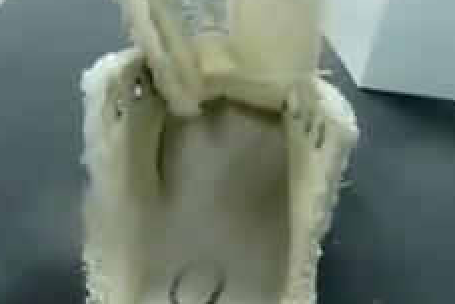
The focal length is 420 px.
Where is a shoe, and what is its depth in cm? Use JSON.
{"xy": [176, 101], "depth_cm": 17.9}
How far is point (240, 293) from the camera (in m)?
0.185
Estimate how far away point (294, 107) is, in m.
0.188
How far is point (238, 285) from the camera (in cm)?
18.9
